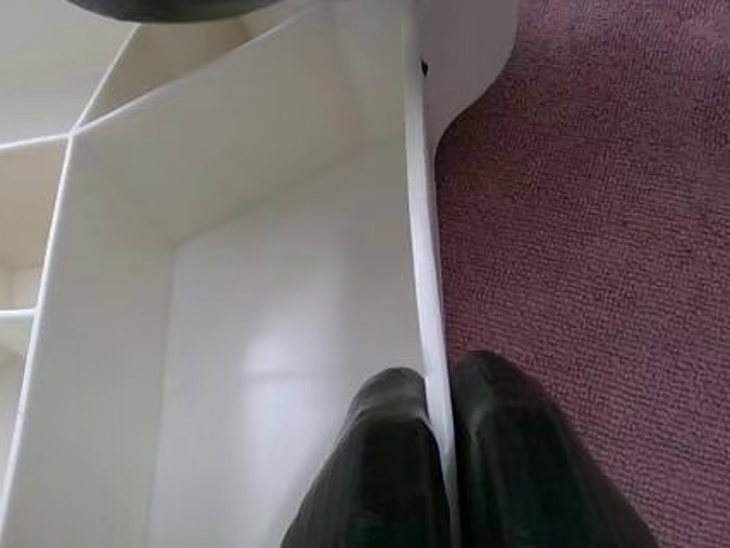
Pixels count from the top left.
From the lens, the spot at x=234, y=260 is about 16.7 cm away.
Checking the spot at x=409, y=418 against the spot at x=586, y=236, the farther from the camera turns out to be the spot at x=586, y=236.
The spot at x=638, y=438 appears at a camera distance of 12.8 cm.
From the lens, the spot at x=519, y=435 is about 6.8 cm away.
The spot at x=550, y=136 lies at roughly 17.6 cm from the camera.
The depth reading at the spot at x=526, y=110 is 18.3 cm.
